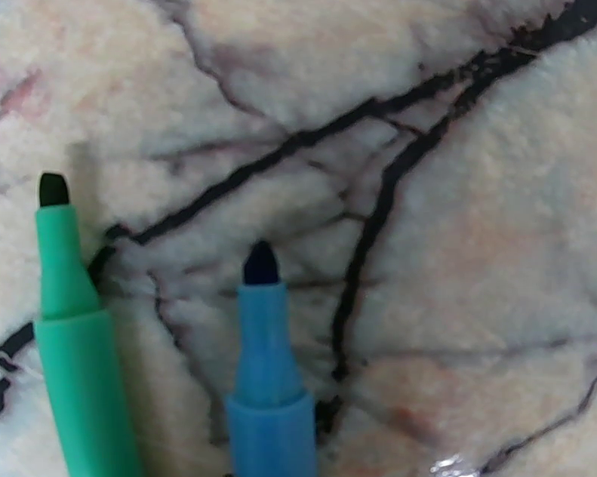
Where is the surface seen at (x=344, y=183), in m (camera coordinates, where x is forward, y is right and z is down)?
(0.089, 0.008, -0.010)

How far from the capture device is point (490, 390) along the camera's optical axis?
8.9cm

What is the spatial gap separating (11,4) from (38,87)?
2.5 cm

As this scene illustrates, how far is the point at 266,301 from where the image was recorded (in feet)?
0.26

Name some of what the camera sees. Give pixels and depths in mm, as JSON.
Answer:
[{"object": "uncapped blue pen", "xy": [269, 431], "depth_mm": 76}]

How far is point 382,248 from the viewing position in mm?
89

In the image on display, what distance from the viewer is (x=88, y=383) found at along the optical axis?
0.08 meters

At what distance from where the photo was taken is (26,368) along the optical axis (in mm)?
92

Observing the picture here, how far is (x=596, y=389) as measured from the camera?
89mm

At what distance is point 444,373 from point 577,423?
0.114 feet

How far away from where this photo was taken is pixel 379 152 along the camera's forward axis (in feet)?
0.29

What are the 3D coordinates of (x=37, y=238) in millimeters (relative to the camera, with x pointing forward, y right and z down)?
(83, -47, -1)

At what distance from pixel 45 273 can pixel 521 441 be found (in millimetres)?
97

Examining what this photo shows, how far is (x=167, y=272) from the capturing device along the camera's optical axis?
0.09 m

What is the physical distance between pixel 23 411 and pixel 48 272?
37mm
